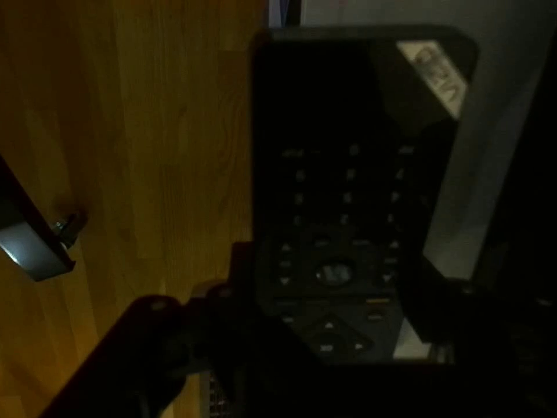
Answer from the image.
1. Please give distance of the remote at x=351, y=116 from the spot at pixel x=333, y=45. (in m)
Around 0.020 meters.
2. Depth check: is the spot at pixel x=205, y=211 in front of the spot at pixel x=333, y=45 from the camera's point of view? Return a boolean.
False
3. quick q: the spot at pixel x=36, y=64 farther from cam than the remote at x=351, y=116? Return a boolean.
True
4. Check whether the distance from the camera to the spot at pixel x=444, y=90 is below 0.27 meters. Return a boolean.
True
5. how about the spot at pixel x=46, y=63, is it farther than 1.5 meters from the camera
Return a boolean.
False
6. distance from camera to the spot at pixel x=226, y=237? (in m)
Around 0.891 meters.
